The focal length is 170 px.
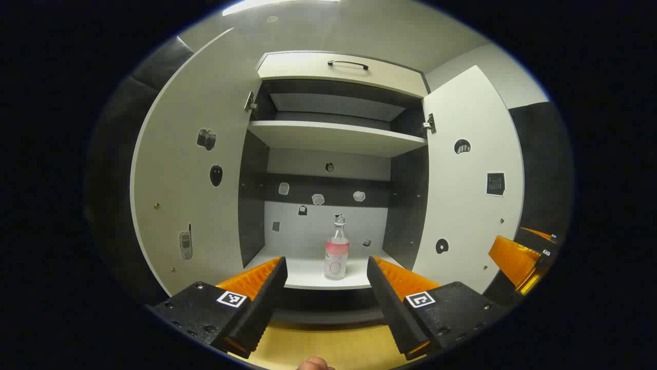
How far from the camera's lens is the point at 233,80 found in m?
0.206

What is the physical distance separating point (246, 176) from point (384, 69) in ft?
1.760

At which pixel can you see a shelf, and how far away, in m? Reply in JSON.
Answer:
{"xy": [333, 136], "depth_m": 0.440}

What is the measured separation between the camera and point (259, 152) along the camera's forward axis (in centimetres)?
50.0

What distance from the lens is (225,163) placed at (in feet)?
0.857

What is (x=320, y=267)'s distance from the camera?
0.458 m

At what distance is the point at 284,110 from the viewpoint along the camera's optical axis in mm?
598

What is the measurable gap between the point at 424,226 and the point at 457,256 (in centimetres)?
14.9

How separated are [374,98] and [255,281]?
0.554 metres

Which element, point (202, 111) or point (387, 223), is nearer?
point (202, 111)

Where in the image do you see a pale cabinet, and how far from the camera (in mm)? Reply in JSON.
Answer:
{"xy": [339, 77], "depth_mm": 336}

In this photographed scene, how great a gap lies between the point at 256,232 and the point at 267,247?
0.115 metres

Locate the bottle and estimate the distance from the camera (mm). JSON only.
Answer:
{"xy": [336, 250], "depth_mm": 381}

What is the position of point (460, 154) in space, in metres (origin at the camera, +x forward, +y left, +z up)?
(0.250, -0.272, 0.076)

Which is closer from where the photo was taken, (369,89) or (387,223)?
(369,89)

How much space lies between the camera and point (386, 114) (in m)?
0.548

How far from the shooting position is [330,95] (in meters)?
0.448

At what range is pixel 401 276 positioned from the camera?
0.102 metres

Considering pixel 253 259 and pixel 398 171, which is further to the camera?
pixel 398 171

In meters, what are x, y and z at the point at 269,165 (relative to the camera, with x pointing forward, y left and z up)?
(0.609, 0.229, 0.096)
